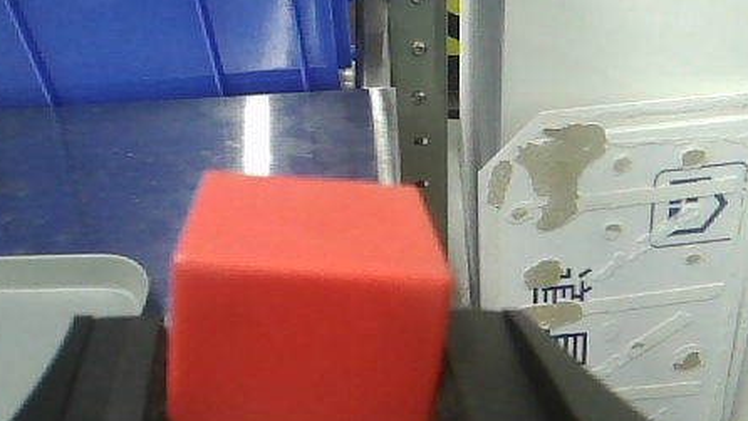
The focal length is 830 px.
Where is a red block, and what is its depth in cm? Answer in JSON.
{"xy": [309, 316], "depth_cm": 9.7}
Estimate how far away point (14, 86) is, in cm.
63.2
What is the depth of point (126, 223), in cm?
49.1
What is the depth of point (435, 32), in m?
0.70
